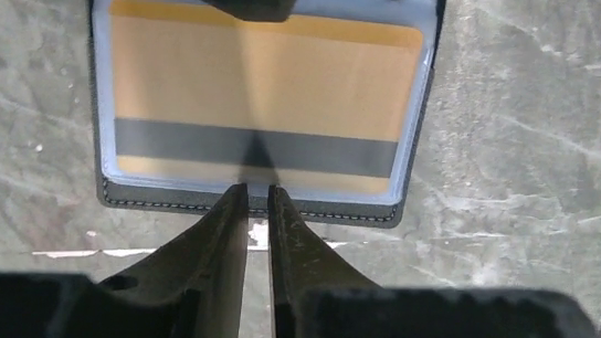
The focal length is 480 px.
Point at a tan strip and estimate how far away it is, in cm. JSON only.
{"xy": [194, 170], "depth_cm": 15.1}
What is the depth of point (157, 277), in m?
0.08
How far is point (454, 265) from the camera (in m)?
0.18
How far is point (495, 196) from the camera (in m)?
0.17
